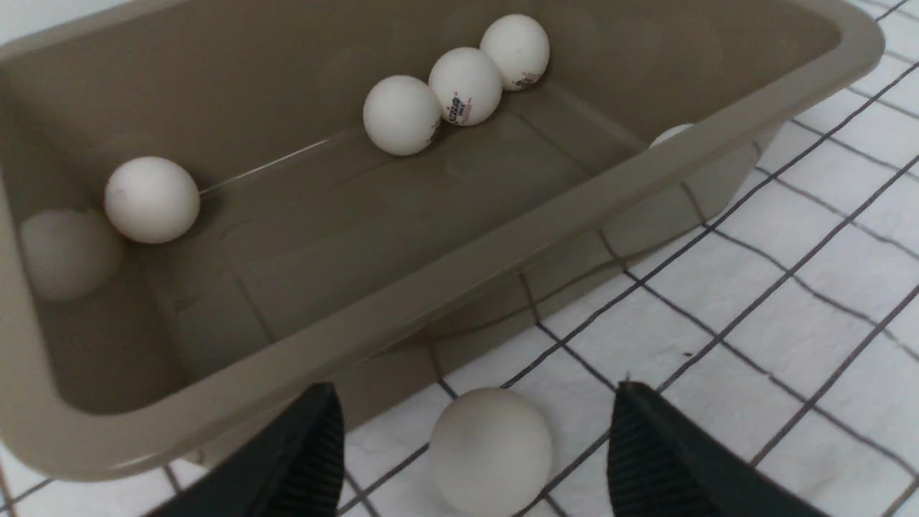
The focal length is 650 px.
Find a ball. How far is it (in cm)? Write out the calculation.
Location: (464, 80)
Edge pixels: (453, 49), (481, 121)
Size in the image = sqrt((481 - 453)^2 + (121 - 49)^2) = 77 px
Actual size: about 4.2 cm
Depth = focal length * actual size / size in the image = 650 * 4.2 / 77 = 35.5 cm
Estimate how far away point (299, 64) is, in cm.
33.0
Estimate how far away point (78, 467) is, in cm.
14.0
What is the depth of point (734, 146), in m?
0.215
